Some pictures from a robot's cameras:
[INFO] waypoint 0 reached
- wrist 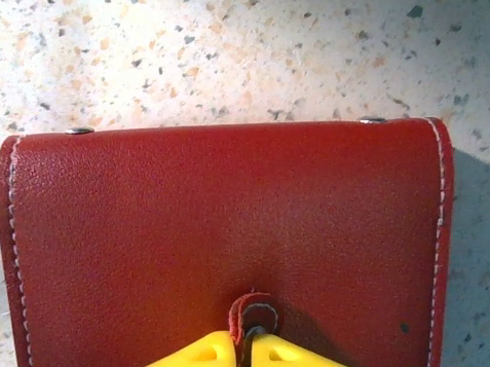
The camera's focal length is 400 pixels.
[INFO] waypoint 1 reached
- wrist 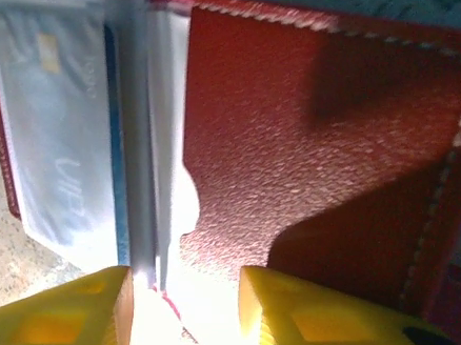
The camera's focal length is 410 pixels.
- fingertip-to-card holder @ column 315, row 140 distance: 4.3 centimetres
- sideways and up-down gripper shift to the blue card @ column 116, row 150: 1.9 centimetres left, 1.8 centimetres up
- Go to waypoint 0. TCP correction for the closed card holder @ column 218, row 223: 0.6 centimetres left, 2.8 centimetres up
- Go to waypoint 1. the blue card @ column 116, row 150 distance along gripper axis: 3.0 centimetres
